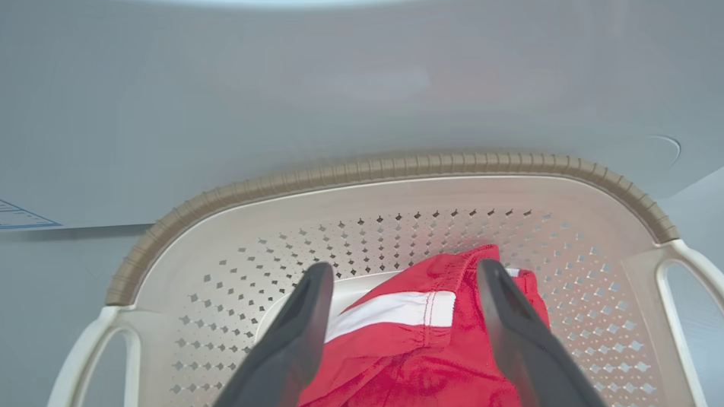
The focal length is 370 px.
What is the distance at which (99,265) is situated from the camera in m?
0.304

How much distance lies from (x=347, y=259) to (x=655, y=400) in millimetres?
184

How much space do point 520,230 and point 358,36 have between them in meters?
0.152

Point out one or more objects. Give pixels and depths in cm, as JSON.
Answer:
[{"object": "red fabric", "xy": [409, 379], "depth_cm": 21.9}]

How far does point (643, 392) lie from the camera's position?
16.7 cm

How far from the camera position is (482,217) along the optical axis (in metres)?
0.214

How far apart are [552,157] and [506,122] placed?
1.17 inches

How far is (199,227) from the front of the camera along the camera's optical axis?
185 mm

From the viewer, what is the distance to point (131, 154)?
18.7cm

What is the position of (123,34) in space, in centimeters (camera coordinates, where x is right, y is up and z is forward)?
(-7.5, 5.4, 12.3)

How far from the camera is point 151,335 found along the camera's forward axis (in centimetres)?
19.4

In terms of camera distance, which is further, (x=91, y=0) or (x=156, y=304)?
(x=156, y=304)

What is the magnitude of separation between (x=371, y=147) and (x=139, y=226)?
0.697ft

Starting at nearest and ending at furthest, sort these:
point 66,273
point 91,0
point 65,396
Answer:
point 91,0
point 65,396
point 66,273

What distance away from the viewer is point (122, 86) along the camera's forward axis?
144 millimetres

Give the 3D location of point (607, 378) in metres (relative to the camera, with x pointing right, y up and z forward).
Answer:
(0.137, -0.099, 0.192)

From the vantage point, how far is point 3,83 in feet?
0.454

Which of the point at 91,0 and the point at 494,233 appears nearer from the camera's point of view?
the point at 91,0
